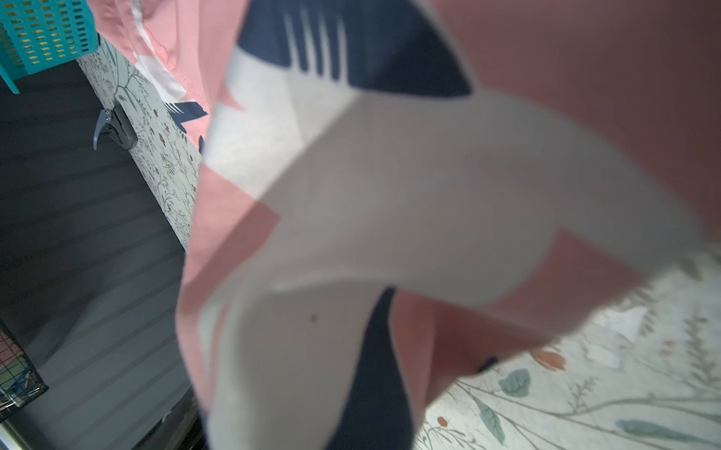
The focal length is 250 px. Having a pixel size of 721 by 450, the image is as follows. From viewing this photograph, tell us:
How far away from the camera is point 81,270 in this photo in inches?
20.00

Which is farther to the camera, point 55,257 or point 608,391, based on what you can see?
point 55,257

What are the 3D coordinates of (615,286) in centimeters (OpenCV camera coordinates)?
(8.8, 2.0, 8.3)

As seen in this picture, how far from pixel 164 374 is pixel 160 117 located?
57.0 centimetres

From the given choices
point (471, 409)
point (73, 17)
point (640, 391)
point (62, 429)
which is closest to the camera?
point (640, 391)

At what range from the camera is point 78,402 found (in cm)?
49.9

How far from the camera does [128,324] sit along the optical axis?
0.552 m

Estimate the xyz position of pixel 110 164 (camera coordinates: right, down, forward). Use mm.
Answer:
(-514, -112, 541)

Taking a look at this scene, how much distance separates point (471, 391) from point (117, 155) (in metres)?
0.738

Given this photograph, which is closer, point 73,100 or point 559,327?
point 559,327

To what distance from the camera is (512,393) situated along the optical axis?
0.429ft

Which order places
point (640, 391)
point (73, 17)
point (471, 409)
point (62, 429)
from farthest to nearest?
1. point (62, 429)
2. point (73, 17)
3. point (471, 409)
4. point (640, 391)

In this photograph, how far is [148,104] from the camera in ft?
1.045

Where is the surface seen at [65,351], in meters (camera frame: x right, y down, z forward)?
(-0.554, 0.238, 0.490)

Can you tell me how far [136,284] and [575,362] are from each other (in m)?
0.736

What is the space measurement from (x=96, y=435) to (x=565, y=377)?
0.808 m

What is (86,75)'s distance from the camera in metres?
0.492

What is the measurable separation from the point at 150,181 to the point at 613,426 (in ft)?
2.229

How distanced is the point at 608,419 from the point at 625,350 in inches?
1.45

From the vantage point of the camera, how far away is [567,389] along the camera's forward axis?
110mm

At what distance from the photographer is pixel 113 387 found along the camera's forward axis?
0.532m

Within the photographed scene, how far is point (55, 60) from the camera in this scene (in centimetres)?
31.6

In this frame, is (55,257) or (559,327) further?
(55,257)
